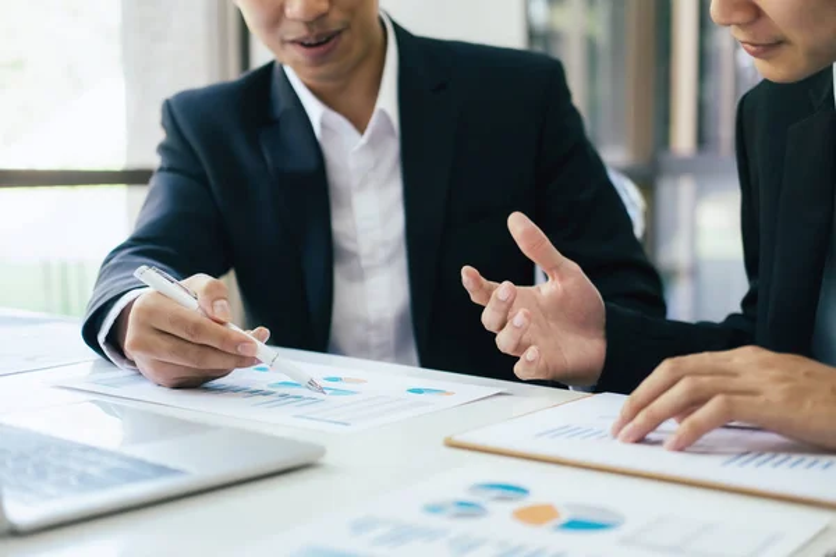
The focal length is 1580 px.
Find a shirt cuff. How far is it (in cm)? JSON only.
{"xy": [109, 325], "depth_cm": 107.6}
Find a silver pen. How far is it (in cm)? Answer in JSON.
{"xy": [191, 302], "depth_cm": 102.3}
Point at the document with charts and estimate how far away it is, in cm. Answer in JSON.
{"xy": [298, 400], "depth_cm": 96.8}
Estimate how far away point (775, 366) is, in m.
0.87
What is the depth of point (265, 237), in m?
1.32
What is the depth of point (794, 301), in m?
1.12
